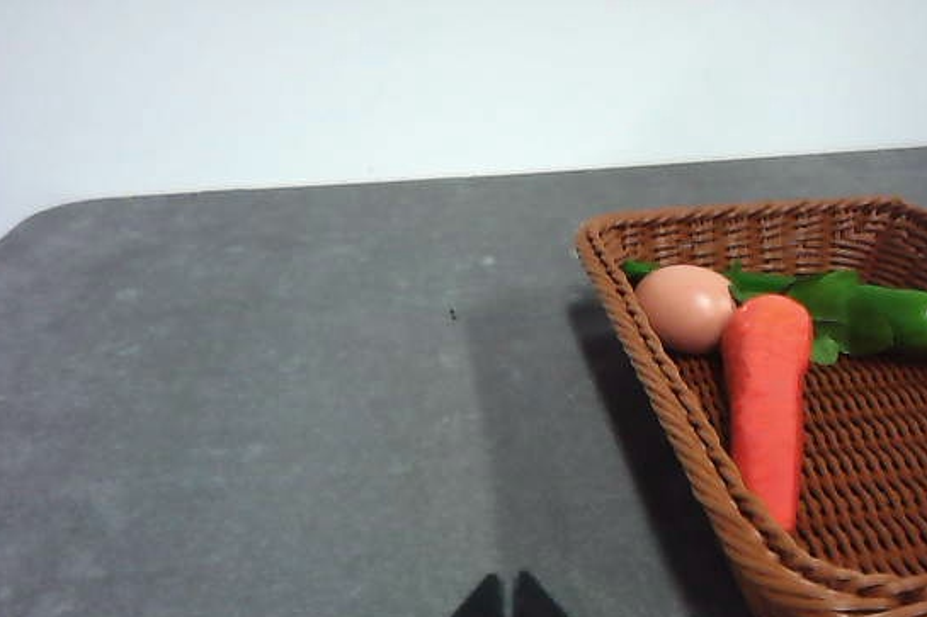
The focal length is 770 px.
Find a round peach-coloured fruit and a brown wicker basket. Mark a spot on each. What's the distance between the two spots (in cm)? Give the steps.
Round peach-coloured fruit: at (688, 308), depth ≈ 37.5 cm
Brown wicker basket: at (837, 597), depth ≈ 19.0 cm
Offset across the image ≈ 9.5 cm
Depth offset = 37.5 − 19.0 = 18.5 cm
Distance = √(offset across the image² + depth offset²) = √(9.5² + 18.5²) = 20.8 cm
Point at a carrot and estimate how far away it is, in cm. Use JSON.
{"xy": [769, 400], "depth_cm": 30.8}
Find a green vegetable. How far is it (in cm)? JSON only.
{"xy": [863, 315], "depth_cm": 37.5}
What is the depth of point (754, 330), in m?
0.338
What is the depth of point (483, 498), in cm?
32.9
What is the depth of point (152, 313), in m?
0.492
